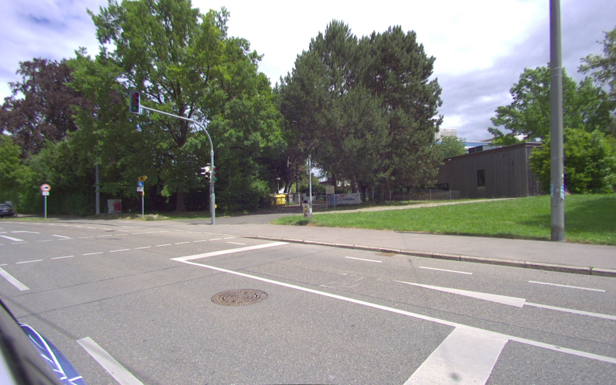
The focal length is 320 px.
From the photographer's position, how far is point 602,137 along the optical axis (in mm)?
20484

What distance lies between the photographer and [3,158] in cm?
2820

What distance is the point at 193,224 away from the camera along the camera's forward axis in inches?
803

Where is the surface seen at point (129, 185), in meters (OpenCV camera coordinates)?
(-14.27, -0.45, 26.24)

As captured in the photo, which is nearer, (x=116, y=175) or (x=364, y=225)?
(x=364, y=225)

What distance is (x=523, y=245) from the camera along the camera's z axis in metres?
8.69

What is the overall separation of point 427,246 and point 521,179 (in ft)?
79.2

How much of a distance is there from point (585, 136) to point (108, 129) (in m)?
34.9

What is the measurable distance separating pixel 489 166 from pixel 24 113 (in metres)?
50.1

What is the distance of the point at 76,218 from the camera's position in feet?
94.6

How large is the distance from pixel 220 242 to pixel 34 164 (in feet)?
99.1

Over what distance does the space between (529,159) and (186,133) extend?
30.2 meters

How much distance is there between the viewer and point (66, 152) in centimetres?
2984

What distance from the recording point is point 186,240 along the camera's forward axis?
40.1ft

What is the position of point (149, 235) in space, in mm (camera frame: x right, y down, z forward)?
(-6964, 1948, 14475)

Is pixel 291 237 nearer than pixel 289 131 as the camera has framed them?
Yes

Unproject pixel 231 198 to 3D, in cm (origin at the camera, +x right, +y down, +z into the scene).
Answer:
(-644, 65, 2888)

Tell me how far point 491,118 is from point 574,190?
92.4 feet

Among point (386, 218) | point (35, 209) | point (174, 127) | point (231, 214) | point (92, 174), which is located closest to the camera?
point (386, 218)

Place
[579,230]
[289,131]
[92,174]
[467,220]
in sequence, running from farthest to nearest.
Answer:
[92,174]
[289,131]
[467,220]
[579,230]

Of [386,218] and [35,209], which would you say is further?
[35,209]

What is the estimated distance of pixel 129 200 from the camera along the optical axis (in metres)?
31.7

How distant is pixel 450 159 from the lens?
36.3 m
